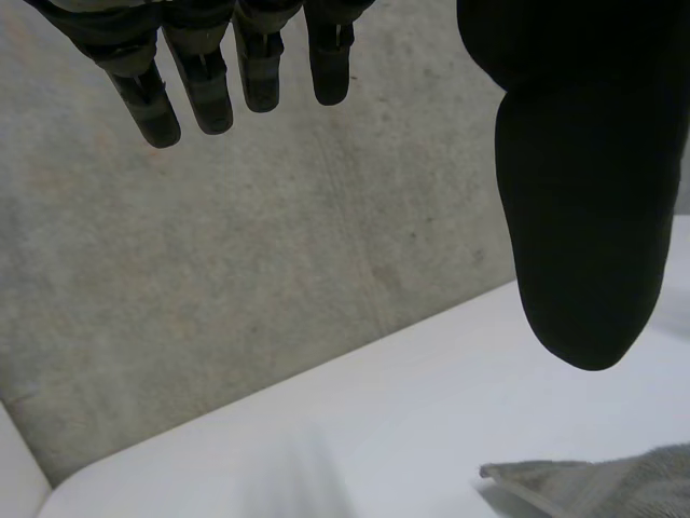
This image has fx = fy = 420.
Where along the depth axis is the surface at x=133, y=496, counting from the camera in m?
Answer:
0.534 metres.
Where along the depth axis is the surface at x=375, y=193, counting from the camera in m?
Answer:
0.706 metres.
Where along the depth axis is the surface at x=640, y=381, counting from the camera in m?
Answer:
0.430 metres.
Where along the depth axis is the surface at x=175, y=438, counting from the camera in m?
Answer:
0.639 metres.
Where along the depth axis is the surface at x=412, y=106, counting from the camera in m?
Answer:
0.698 metres.
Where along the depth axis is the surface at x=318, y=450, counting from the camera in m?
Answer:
0.502 metres.
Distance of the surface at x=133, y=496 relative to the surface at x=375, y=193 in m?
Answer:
0.550 metres.
